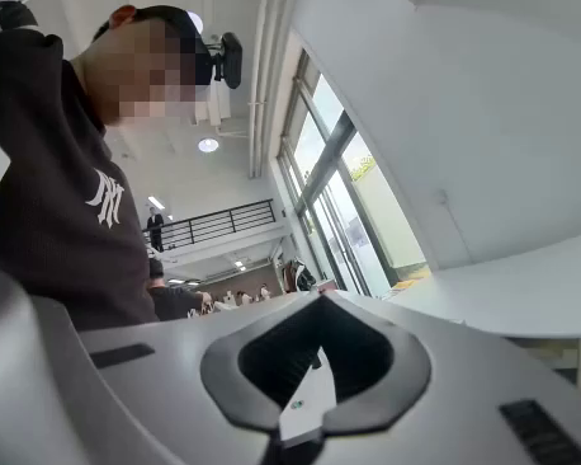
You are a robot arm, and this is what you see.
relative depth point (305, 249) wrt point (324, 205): 1.33 m
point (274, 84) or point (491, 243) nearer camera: Point (491, 243)
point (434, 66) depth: 0.71 m
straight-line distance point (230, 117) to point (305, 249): 3.78 m
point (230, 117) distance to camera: 4.20 m
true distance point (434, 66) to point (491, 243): 1.19 m
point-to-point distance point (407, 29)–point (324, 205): 2.82 m
